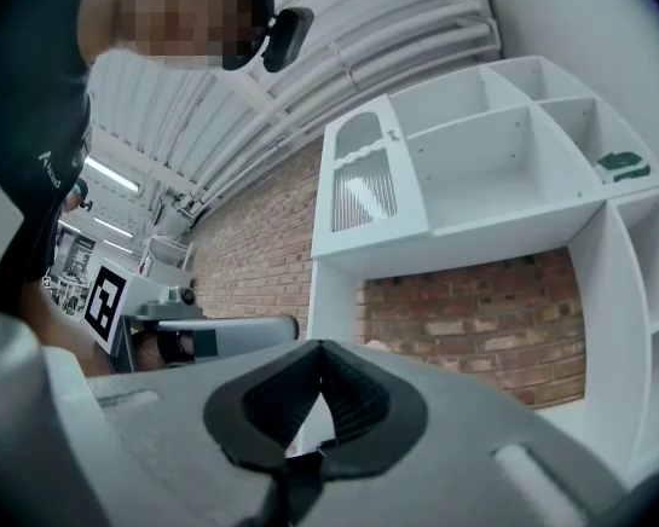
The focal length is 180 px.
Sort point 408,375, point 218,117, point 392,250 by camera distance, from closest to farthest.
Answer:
point 408,375 → point 392,250 → point 218,117

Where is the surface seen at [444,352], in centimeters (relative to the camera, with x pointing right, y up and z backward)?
(36.6, -29.0, -51.1)

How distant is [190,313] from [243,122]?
7.687 feet

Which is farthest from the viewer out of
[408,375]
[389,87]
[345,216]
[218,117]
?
[218,117]

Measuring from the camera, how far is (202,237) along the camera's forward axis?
7.874ft

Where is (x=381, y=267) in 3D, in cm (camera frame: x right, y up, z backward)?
(15.7, -1.4, -54.5)

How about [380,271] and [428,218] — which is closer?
[428,218]

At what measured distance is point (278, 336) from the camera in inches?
4.96

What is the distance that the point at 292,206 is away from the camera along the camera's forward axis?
1265mm

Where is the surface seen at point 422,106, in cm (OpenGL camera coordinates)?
(39.8, 64.2, -56.0)

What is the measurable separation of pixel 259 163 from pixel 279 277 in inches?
55.82

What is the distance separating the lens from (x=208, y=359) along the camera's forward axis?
0.344 feet

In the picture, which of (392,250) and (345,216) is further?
(345,216)

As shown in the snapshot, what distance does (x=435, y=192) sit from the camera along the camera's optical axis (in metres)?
0.608

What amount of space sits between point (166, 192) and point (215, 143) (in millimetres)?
1946

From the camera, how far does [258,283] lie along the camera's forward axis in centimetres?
119.1

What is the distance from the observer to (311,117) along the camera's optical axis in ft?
4.143

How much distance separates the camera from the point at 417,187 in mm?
374

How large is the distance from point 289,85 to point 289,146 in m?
0.608

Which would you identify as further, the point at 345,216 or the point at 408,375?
the point at 345,216

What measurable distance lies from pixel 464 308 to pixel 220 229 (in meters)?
2.404

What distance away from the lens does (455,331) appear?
51.2 centimetres

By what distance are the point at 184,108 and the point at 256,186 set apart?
4.512 ft
